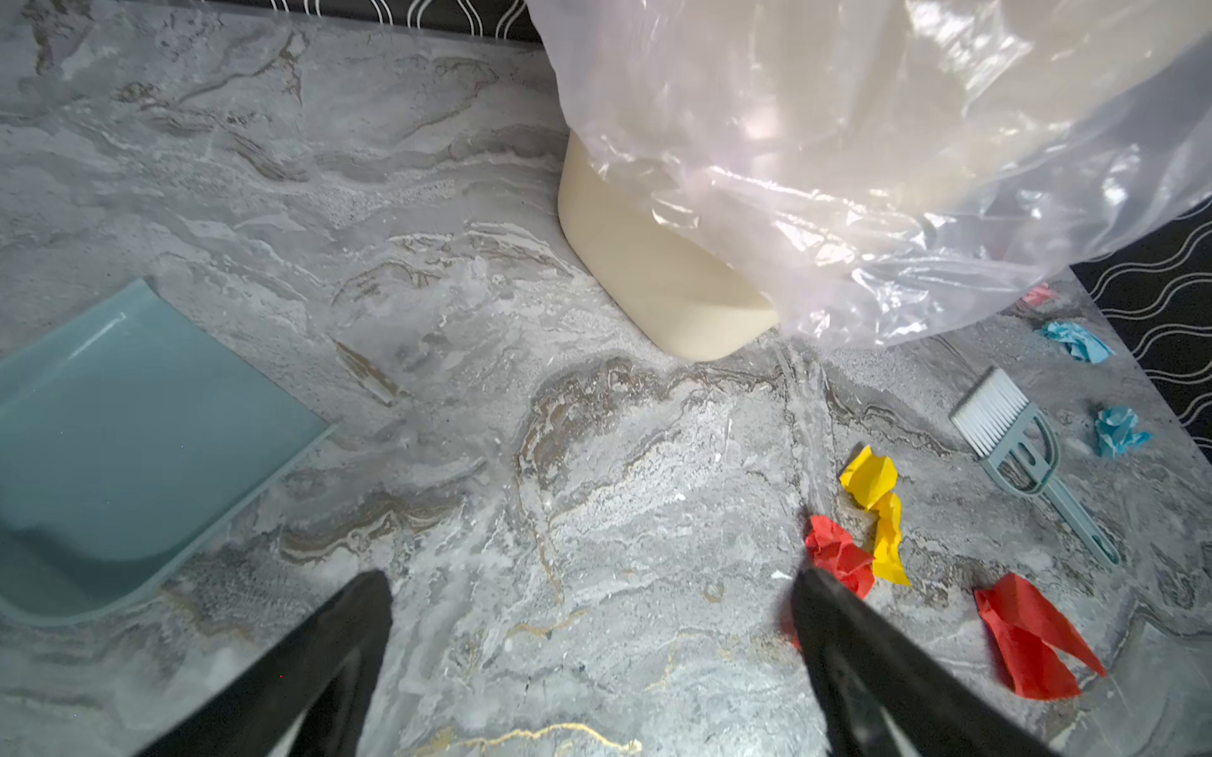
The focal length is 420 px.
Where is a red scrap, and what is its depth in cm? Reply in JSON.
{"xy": [843, 554], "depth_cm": 29.0}
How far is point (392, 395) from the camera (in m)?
0.251
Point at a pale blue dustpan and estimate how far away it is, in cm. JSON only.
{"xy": [131, 433], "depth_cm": 20.9}
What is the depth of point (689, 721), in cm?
23.0
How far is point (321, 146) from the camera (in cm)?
30.2
